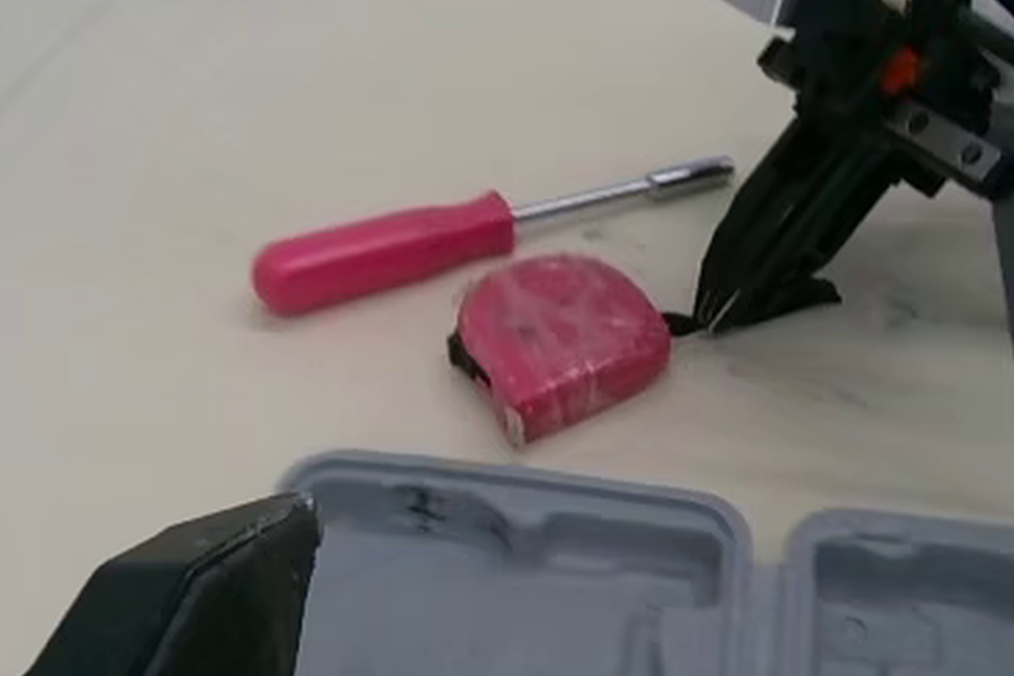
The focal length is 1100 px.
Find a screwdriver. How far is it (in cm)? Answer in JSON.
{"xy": [314, 270], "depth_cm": 34.0}
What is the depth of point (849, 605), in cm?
25.6
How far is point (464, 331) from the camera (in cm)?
31.8
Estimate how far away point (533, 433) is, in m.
0.30
